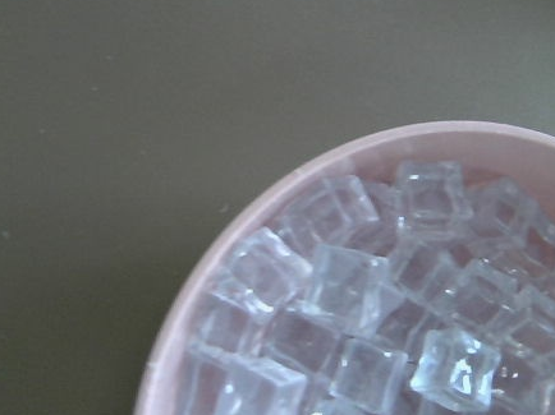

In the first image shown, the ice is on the right.
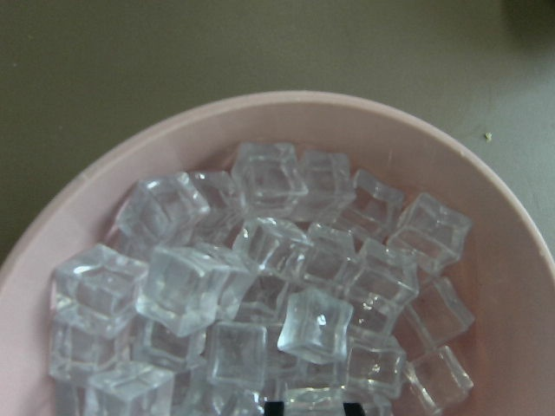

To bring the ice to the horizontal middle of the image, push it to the left.
